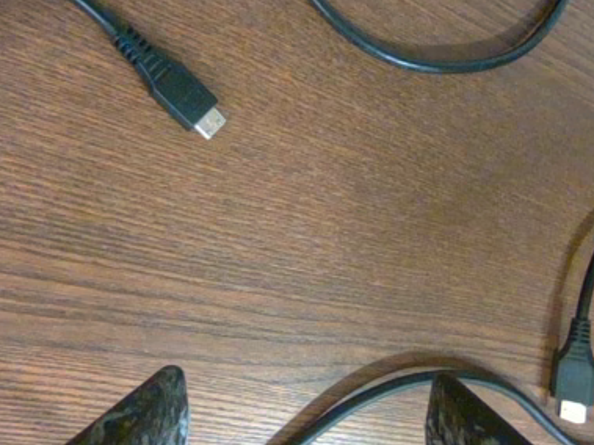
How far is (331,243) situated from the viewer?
0.208m

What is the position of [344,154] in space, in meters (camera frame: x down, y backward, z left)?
(-0.028, -0.209, -0.020)

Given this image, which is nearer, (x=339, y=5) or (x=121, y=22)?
(x=121, y=22)

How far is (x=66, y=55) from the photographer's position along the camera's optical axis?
16.9 cm

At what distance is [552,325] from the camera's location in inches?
10.21

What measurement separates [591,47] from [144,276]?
0.253 meters

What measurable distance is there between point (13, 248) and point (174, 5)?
9.9 cm

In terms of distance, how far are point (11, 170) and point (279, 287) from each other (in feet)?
0.330

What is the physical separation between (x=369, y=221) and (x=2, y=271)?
135 millimetres

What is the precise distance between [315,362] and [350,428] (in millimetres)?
35

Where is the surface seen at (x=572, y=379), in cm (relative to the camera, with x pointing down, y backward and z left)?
(8.0, -25.2, -14.0)

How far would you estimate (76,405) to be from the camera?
6.87 inches

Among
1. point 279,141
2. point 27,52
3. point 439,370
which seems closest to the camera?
point 27,52

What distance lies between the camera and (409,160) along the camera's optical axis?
221 millimetres

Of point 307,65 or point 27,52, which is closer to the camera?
point 27,52

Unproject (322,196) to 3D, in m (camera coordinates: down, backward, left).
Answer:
(-0.010, -0.206, -0.010)

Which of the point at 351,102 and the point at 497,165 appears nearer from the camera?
the point at 351,102

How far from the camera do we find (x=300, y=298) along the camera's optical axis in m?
0.204

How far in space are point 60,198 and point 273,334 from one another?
0.299 feet

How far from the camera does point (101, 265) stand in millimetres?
176

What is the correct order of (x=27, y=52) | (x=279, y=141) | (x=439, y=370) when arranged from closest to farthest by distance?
(x=27, y=52), (x=279, y=141), (x=439, y=370)

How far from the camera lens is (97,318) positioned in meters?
0.176

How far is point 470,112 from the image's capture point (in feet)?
0.766
